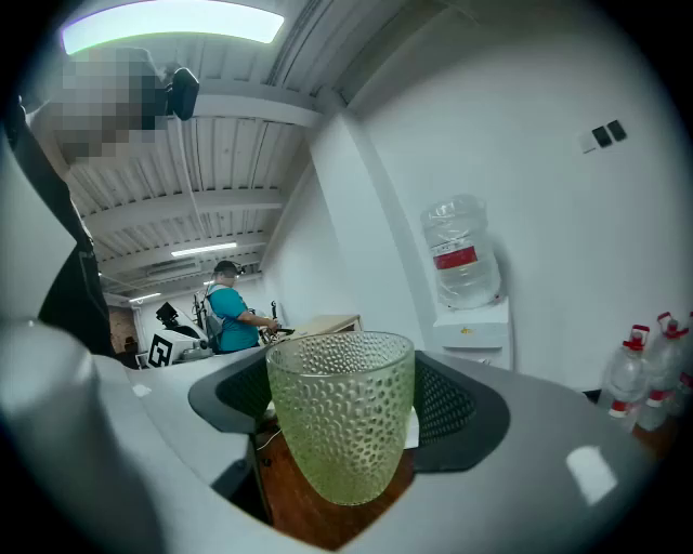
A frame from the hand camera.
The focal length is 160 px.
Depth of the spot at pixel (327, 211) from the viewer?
2.0 meters
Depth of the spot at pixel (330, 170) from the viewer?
1.3 meters
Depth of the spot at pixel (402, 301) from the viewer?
1.0 meters
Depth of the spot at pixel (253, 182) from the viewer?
2.2 meters
